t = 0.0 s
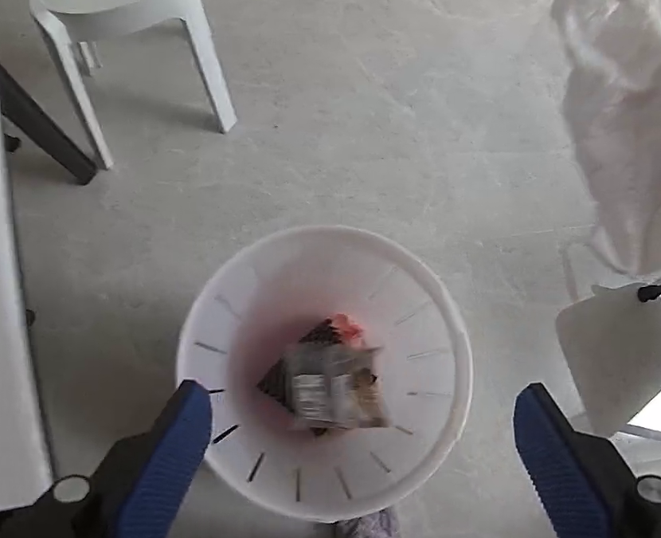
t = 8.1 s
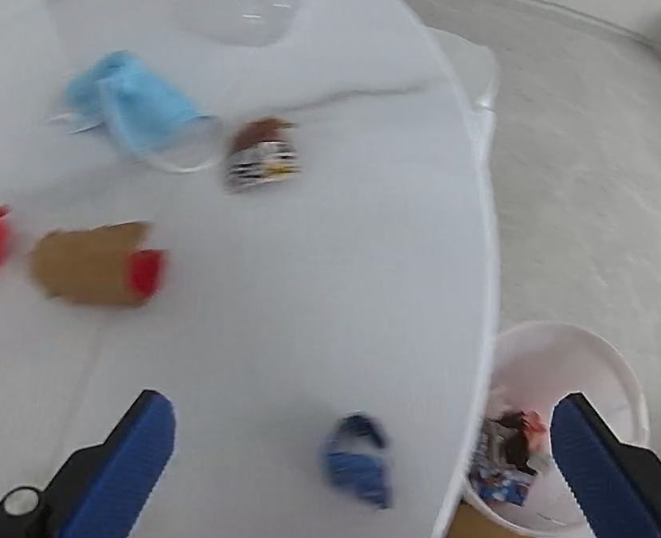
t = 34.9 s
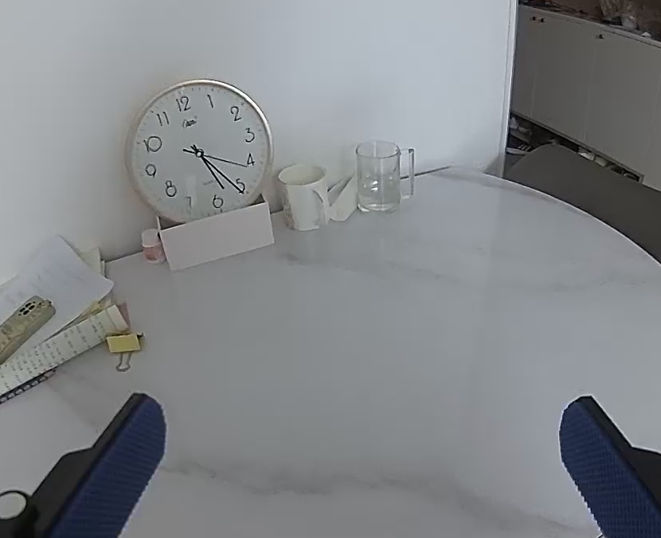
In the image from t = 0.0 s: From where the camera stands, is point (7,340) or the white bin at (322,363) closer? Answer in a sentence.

That's point (7,340).

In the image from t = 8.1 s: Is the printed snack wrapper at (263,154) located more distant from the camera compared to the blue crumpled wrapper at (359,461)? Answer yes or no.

yes

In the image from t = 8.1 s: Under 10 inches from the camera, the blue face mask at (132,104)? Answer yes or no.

no

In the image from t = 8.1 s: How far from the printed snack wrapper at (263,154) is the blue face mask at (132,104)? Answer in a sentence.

The distance is about 5.0 inches.

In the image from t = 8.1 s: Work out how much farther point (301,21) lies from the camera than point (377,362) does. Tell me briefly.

Around 6.5 inches deeper.

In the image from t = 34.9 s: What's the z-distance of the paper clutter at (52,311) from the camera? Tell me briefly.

28.2 inches from the camera.

